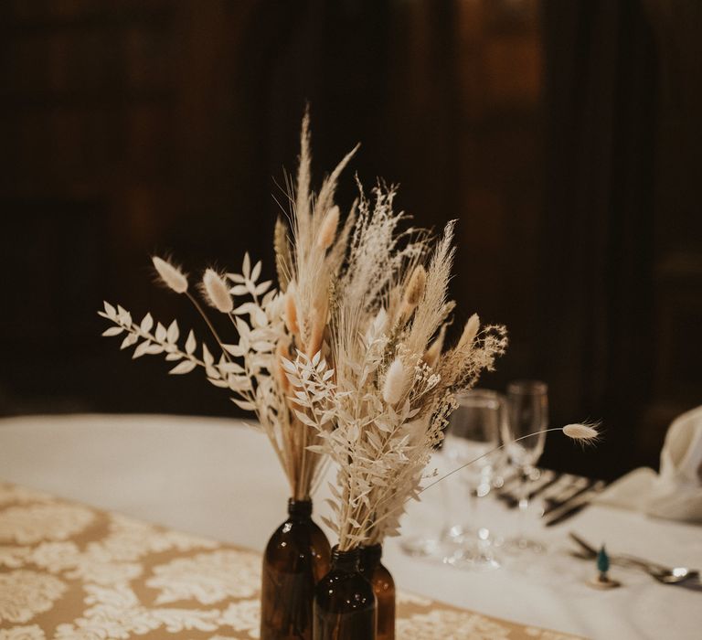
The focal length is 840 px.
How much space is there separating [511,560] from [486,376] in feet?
11.9

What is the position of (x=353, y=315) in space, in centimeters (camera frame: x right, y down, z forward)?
(0, 0, 77)

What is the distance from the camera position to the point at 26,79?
5.20 m

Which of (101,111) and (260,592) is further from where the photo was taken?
(101,111)

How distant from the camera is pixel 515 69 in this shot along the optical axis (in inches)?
209

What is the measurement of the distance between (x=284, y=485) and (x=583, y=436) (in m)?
0.90

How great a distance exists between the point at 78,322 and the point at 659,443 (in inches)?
133

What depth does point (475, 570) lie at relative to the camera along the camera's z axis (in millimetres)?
1159

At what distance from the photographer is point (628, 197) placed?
12.9ft

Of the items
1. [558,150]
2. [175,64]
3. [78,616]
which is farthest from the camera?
[175,64]

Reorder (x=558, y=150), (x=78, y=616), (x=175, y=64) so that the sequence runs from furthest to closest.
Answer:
1. (x=175, y=64)
2. (x=558, y=150)
3. (x=78, y=616)

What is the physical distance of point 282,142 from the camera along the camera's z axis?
5.00m

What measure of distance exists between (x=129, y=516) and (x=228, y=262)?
3.82 m

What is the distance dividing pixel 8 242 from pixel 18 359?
2.36 ft

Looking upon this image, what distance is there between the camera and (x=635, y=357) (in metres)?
4.04

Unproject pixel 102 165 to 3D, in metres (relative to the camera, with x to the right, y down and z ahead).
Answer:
(-1.53, -0.95, 5.15)

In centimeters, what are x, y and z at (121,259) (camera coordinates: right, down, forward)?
(-141, -37, 515)

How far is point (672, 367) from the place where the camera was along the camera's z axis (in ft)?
13.3

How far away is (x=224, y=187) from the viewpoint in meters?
5.05

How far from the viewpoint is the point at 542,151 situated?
5.05 metres

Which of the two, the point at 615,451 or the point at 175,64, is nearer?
the point at 615,451

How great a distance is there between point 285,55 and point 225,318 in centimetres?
163

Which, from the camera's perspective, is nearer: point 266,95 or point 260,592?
point 260,592
